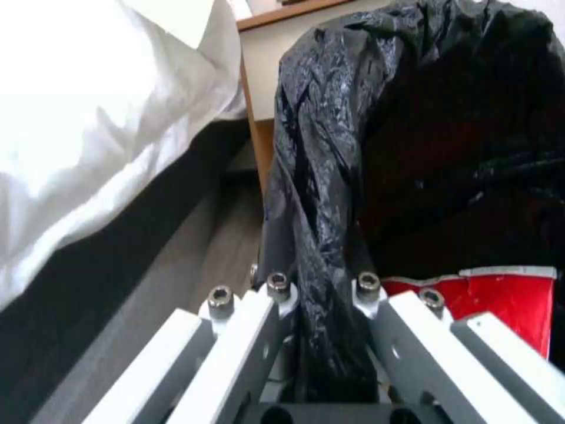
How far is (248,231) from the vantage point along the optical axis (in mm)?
869

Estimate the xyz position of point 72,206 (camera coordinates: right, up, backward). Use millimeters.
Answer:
(-220, 6, -295)

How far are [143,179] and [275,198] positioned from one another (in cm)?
33.3

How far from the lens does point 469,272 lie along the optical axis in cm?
21.4

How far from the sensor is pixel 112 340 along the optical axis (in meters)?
0.40

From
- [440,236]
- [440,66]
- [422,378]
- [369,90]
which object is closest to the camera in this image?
[422,378]

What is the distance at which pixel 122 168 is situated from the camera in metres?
0.36

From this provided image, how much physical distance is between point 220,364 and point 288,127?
7.6cm

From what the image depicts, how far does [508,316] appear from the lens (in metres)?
0.19

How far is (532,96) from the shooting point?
0.16 meters

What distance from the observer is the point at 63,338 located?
338mm

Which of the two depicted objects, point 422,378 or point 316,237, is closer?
point 422,378

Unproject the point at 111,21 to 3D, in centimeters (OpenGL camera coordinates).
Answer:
(-21.2, 17.7, -34.9)

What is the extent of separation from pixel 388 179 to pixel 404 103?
4.4 cm

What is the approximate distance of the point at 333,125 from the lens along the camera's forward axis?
0.11m

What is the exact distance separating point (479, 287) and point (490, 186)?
5.7 cm

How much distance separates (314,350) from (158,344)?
0.152 ft

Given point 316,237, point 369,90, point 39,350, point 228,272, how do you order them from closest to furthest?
1. point 316,237
2. point 369,90
3. point 39,350
4. point 228,272

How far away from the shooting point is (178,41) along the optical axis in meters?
0.43

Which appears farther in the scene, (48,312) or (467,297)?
(48,312)

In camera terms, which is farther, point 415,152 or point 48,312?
point 48,312

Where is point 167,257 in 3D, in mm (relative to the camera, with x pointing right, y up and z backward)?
(-230, -64, -564)

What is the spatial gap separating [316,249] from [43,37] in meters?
0.34
